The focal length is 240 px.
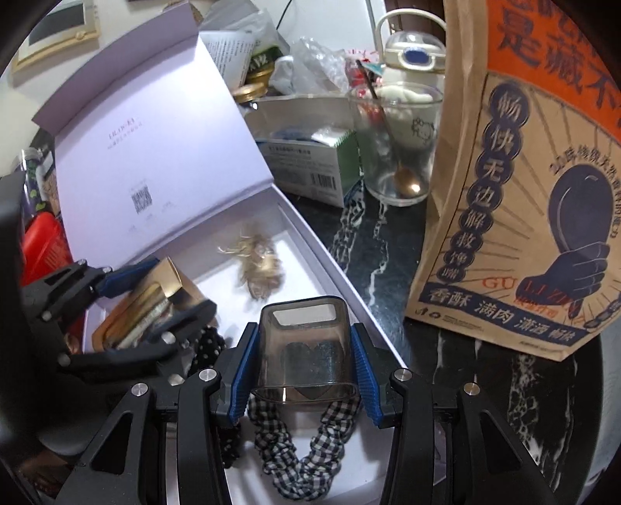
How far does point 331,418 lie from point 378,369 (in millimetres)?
53

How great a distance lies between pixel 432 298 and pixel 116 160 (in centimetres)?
28.1

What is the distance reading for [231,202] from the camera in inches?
7.19

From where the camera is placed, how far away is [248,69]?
28.3cm

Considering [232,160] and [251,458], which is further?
[232,160]

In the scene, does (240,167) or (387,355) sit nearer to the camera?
(387,355)

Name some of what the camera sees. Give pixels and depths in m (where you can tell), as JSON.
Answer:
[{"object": "silvery window", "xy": [148, 307]}, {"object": "small carton", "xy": [311, 163], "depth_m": 0.209}, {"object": "checked scrunchie", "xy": [303, 447], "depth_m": 0.118}, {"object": "spoon", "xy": [407, 182], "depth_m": 0.215}, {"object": "gold hair clip", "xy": [260, 264], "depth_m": 0.180}, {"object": "smoky clear rectangular case", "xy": [307, 346]}]

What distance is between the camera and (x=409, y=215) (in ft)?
0.69

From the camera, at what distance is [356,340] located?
0.324 ft

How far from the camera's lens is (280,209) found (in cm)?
20.2

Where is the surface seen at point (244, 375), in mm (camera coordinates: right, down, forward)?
(-23, 41, 81)

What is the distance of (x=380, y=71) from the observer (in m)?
0.37

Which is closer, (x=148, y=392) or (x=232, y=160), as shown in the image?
(x=148, y=392)

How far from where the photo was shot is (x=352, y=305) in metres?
0.13

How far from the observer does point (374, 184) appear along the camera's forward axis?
23.2 cm

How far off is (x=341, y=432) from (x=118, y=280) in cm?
17.0

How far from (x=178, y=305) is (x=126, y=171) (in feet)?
0.46

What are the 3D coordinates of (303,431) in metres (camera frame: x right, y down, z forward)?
(-0.002, 0.104, 0.124)
